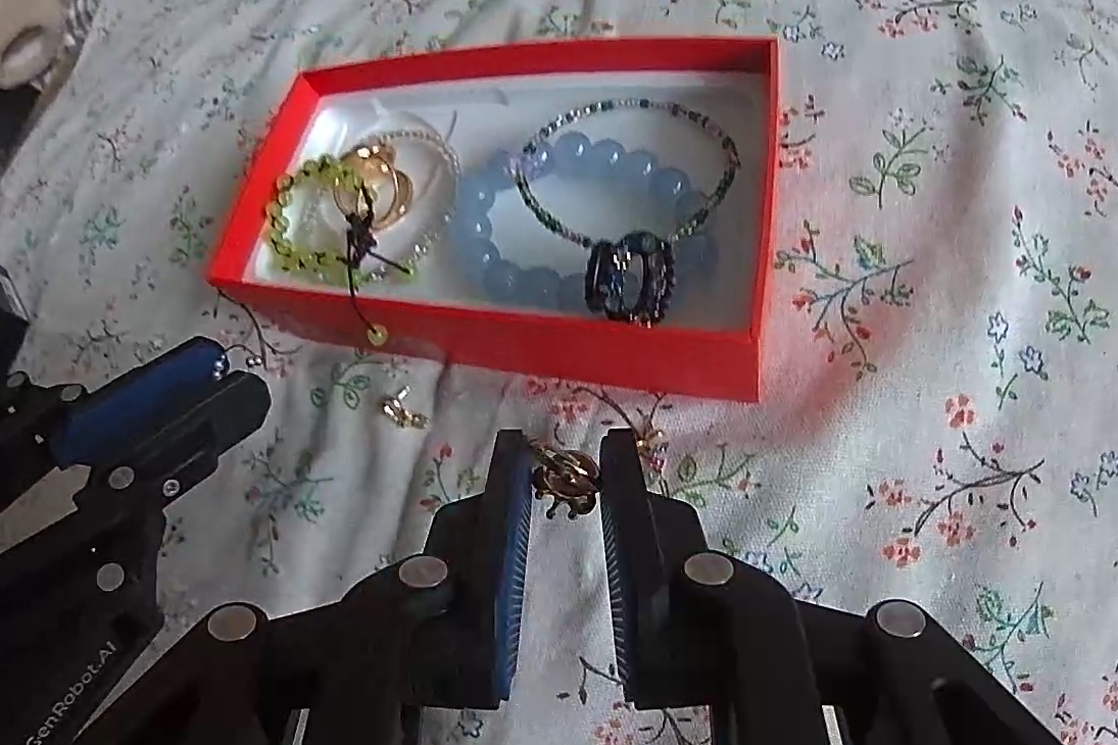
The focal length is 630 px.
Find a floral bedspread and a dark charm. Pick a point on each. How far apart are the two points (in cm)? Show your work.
Floral bedspread: pixel (1083, 382), depth ≈ 15.3 cm
Dark charm: pixel (629, 276), depth ≈ 14.8 cm
Gap in the image plane ≈ 15.7 cm
Depth gap = 15.3 - 14.8 = 0.5 cm
Total distance = √(gap in the image plane² + depth gap²) = √(15.7² + 0.5²) = 15.7 cm
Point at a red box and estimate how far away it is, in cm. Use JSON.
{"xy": [669, 358], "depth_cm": 15.6}
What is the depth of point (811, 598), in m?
0.154
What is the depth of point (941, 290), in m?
0.176
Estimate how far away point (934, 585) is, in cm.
14.6
